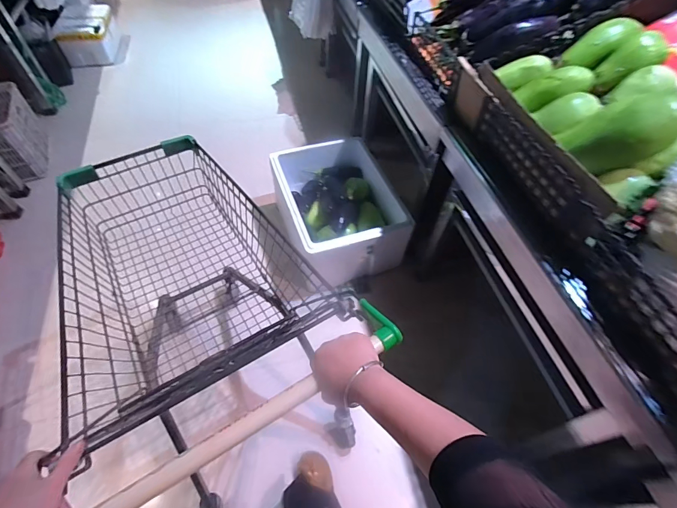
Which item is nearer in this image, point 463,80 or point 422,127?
point 463,80

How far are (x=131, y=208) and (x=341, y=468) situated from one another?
1057mm

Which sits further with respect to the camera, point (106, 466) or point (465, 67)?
point (106, 466)

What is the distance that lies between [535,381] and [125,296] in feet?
4.371

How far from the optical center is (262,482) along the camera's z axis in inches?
45.40

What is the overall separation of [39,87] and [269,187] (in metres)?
1.544

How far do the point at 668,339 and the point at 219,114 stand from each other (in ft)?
8.297

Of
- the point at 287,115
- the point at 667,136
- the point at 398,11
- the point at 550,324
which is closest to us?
the point at 667,136

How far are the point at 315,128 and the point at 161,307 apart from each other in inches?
64.10

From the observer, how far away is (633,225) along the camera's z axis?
2.312ft

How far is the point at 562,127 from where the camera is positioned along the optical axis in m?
0.833

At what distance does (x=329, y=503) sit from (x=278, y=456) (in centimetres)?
26.7

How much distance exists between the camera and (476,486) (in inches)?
12.20

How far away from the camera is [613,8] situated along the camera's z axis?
3.034 ft

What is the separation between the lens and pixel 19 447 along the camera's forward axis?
119.6 centimetres

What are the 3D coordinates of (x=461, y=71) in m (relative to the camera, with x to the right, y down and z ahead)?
(0.344, -0.510, 1.007)

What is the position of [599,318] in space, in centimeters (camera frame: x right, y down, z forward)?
(51.0, 12.6, 70.2)

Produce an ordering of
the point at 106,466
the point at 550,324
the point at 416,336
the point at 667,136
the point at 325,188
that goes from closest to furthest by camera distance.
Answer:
the point at 667,136 < the point at 550,324 < the point at 106,466 < the point at 416,336 < the point at 325,188

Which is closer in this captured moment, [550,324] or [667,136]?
[667,136]

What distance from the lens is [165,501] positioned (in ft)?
3.698

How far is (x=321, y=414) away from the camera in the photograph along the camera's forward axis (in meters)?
1.260

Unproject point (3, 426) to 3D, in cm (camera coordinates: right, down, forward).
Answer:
(-113.0, 58.3, 121.4)

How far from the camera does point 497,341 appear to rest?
4.405 ft
